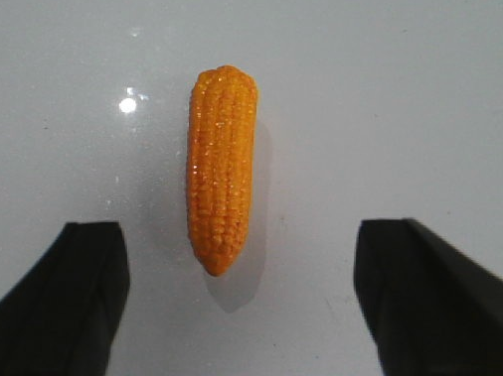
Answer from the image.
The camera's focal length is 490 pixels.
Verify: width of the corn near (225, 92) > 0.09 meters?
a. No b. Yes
a. No
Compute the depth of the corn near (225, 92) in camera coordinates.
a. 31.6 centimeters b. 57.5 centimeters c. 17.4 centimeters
a. 31.6 centimeters
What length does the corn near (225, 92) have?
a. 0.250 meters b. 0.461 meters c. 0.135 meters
c. 0.135 meters
